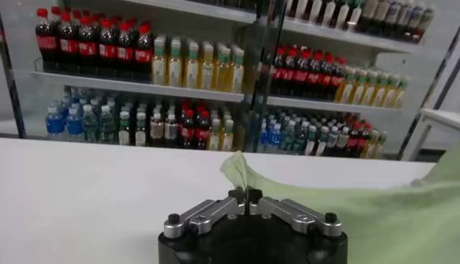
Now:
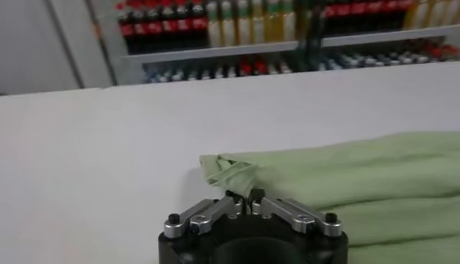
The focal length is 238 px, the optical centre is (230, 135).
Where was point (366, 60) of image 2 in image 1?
[302, 123]
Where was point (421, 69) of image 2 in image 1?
[366, 165]
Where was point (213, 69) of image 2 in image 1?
[150, 104]
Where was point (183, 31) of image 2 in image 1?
[122, 60]
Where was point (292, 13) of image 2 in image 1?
[241, 67]
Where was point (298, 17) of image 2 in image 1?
[245, 72]
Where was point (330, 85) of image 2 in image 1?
[286, 177]
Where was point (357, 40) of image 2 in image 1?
[297, 104]
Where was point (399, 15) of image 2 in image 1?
[332, 89]
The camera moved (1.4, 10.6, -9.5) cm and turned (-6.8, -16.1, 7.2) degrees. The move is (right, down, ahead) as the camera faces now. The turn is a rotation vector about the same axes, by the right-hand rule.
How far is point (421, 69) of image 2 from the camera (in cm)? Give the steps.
In image 1: (366, 165)
Lens distortion: small
Without the rotation = (366, 165) rotated by (6.8, 16.1, -7.2) degrees = (476, 114)
Parallax in x = 476 - 421 = 55 px
Pixels from centre = 476 - 230 = 246 px
Depth = (focal length · move right - pixels from centre · move ahead) / parallax = (238 · 1.4 - 246 · (-9.5)) / 55 = (333.2 - (-2337)) / 55 = 2670.2 / 55 = 48.5 cm
